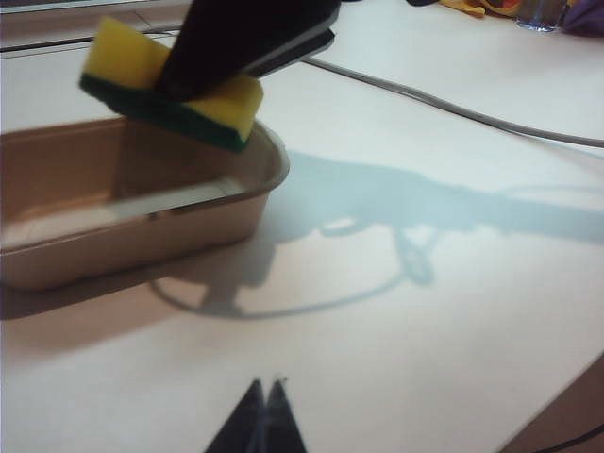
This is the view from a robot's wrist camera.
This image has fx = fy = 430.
(1) Need the left-right offset of the sponge at (127, 61) wrt the fingertips. A rough figure will do.
Solution: Seen from the wrist camera, the sponge at (127, 61) is offset from the fingertips by 64 mm to the left.
(2) Report the sponge at (127, 61)'s offset above or below the gripper's aim line in the gripper's frame. A rough figure will do.
Solution: Relative to where the jaws point in the wrist view, the sponge at (127, 61) is 54 mm up.
(3) Camera-to-sponge at (127, 61) range? A rough figure will do.
Solution: Measured from the camera, the sponge at (127, 61) is 170 mm away.
